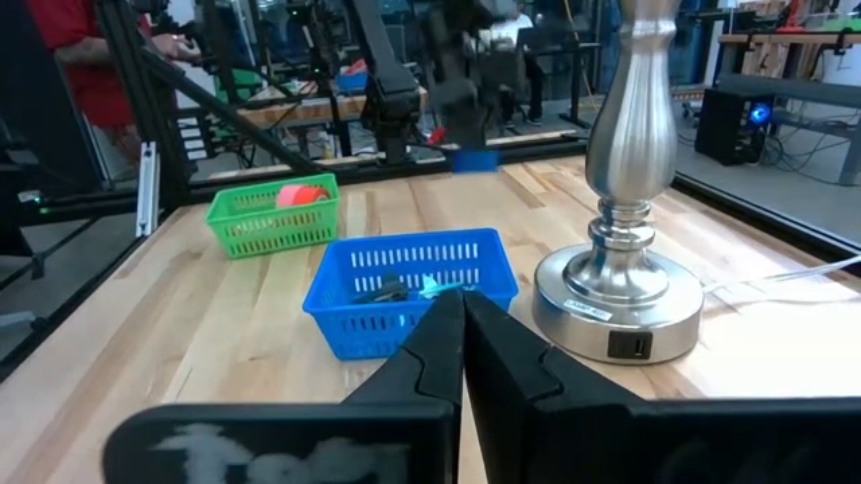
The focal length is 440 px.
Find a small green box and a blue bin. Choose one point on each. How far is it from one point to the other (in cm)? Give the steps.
Small green box: at (258, 229), depth ≈ 50.9 cm
Blue bin: at (459, 256), depth ≈ 40.7 cm
Offset across the image ≈ 22.8 cm
Depth offset = 50.9 - 40.7 = 10.2 cm
Distance = sqrt(offset across the image^2 + depth offset^2) = sqrt(22.8^2 + 10.2^2) = 25.0 cm
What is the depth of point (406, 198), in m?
0.662
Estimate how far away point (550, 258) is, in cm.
38.9
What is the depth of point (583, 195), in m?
0.612
